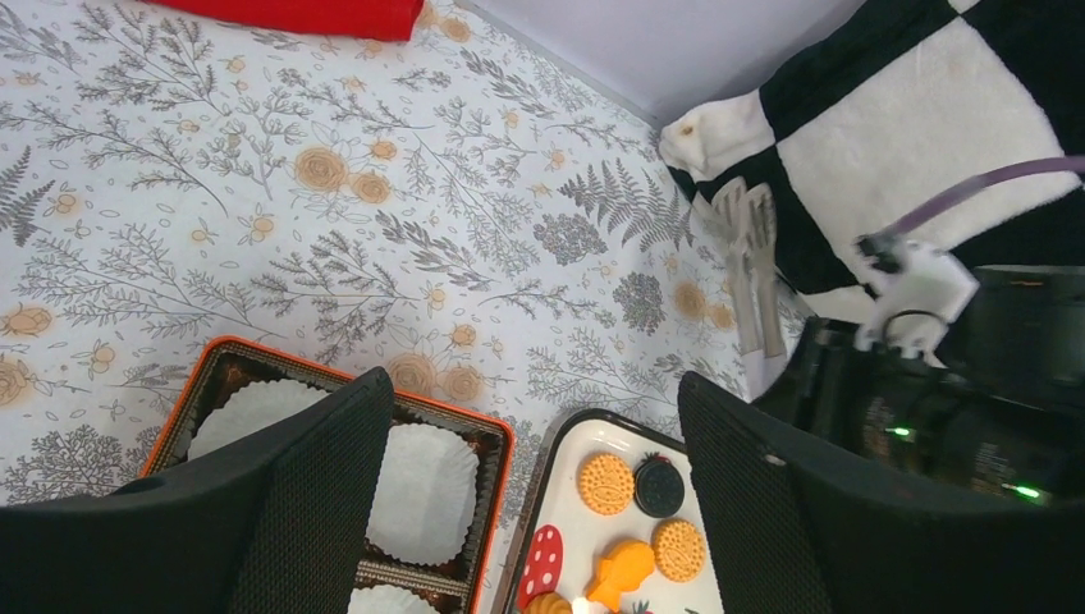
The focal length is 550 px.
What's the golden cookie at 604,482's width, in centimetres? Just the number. 4.9
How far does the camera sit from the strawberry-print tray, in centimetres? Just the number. 42.5
